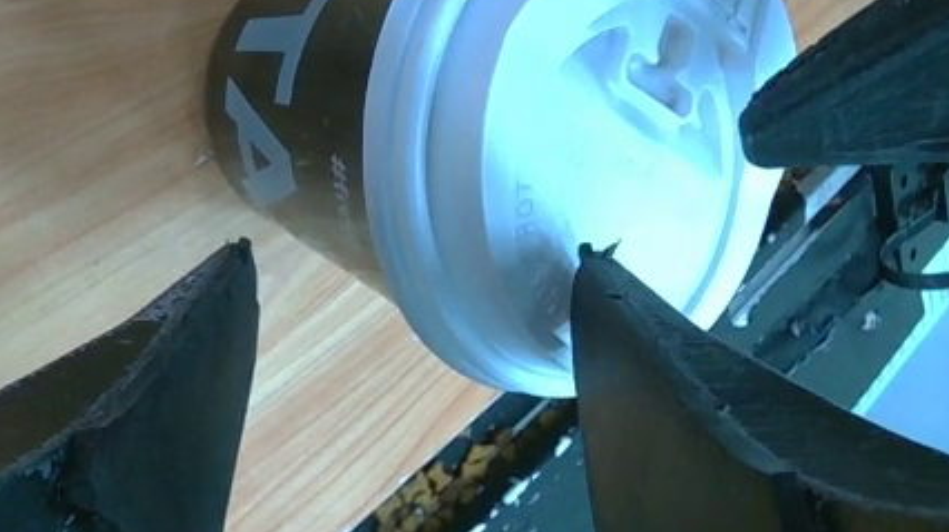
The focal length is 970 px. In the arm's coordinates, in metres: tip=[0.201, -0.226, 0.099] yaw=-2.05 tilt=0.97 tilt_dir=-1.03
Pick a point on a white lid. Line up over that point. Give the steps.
White lid: pixel (564, 145)
Spot straight below the gripper: (413, 266)
Gap right in the picture ≈ 0.017 m
Gap up in the picture ≈ 0.019 m
Picture right, in the arm's axes = (cos(yaw), sin(yaw)) = (cos(-2.05), sin(-2.05)) = (-0.461, -0.887)
Picture up, in the arm's axes = (-sin(yaw), cos(yaw)) = (0.887, -0.461)
Move = gap right * picture right + gap up * picture up = 0.017 * (-0.461, -0.887) + 0.019 * (0.887, -0.461) = (0.009, -0.024) m
New position = tip + move = (0.201, -0.226) + (0.009, -0.024) = (0.210, -0.250) m
Length of the move = sqrt(0.009^2 + (-0.024)^2) = 0.026 m
Already lined up (within 0.02 m)? 0.026 >= 0.02, so no
